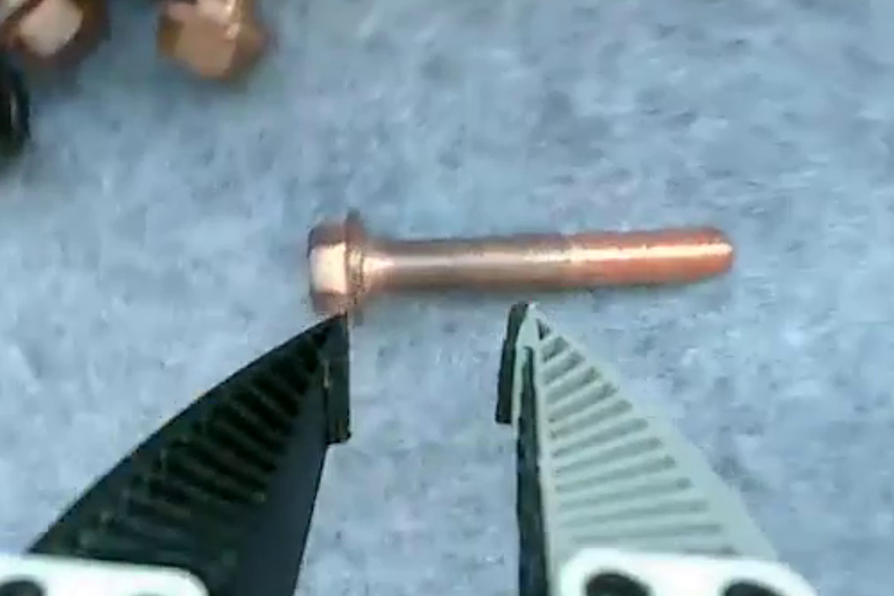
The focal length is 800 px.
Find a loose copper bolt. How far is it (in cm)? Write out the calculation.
Position in the image: (515, 258)
Opposite edges: (308, 266), (718, 229)
Size in pixels = √((718 − 308)² + (266 − 229)²) = 412 px
True size ≈ 7.2 cm
Depth = focal length × true size ÷ size in pixels = 800 × 7.2 ÷ 412 = 14.0 cm
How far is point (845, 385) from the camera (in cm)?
15.7
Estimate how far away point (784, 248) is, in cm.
14.5
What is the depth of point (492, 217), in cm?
14.1
